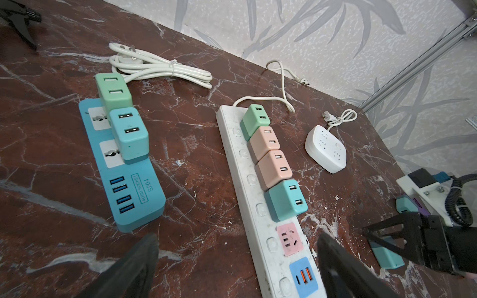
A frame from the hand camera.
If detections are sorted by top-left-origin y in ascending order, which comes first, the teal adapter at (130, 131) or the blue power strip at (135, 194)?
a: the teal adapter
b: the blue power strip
a

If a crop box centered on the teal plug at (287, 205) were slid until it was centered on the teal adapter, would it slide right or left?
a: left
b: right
a

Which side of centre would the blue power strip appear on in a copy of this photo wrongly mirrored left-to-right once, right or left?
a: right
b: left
a

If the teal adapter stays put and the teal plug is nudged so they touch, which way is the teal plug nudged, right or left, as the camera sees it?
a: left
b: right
a

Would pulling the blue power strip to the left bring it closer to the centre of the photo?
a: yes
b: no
b

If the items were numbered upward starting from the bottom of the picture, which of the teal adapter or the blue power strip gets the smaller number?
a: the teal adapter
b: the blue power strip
b

